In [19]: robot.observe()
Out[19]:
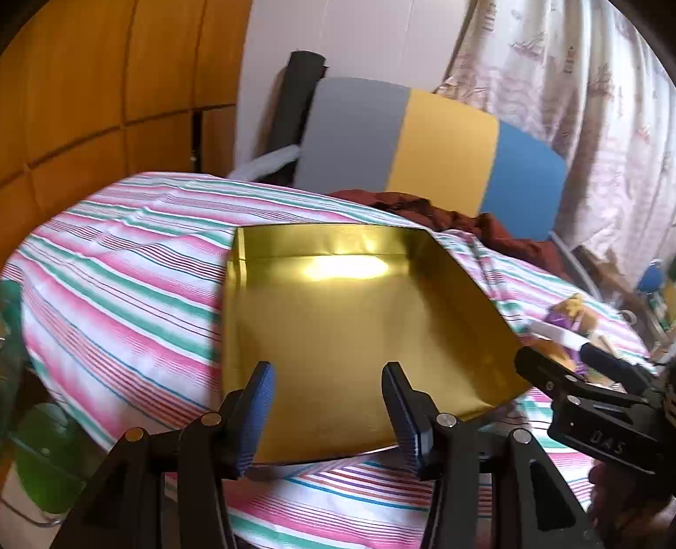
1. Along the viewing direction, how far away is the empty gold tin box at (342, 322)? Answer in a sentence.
The empty gold tin box at (342, 322) lies at roughly 286 mm from the camera.
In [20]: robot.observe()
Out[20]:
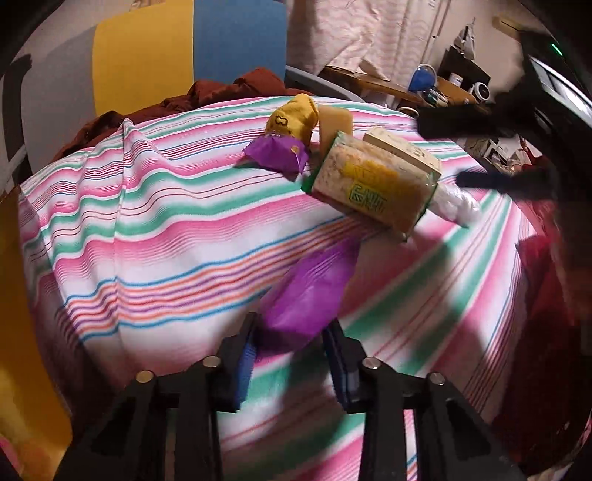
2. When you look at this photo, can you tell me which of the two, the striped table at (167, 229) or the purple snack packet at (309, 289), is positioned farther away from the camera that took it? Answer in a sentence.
Of the two, the striped table at (167, 229) and the purple snack packet at (309, 289), the farther is the striped table.
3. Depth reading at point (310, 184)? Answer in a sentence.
The estimated depth of point (310, 184) from the camera is 214 mm.
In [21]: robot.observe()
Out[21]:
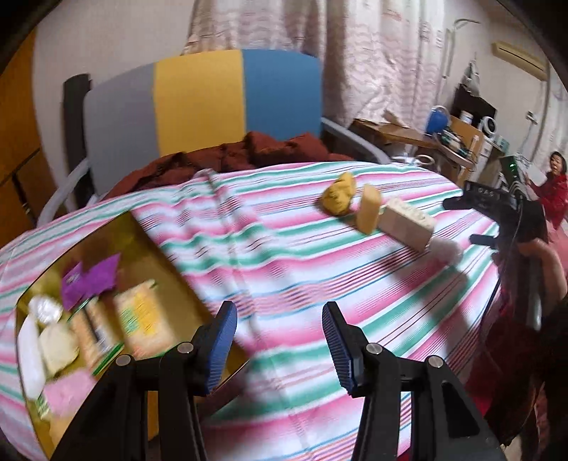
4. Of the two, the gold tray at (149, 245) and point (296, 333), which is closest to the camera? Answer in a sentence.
Between point (296, 333) and the gold tray at (149, 245), the nearer to the camera turns out to be point (296, 333).
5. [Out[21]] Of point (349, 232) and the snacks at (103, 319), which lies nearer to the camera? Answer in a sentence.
Of point (349, 232) and the snacks at (103, 319), nearest the camera position is the snacks at (103, 319).
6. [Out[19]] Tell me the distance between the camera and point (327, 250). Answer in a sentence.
As far as I can tell, point (327, 250) is 375 mm from the camera.
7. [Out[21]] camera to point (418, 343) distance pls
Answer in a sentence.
The camera is separated from point (418, 343) by 206 mm.
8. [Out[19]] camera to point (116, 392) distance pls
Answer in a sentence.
The distance between the lens and point (116, 392) is 164 mm.
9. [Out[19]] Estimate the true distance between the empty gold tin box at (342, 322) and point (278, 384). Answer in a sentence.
A string stretched from the empty gold tin box at (342, 322) to point (278, 384) would measure 100 mm.
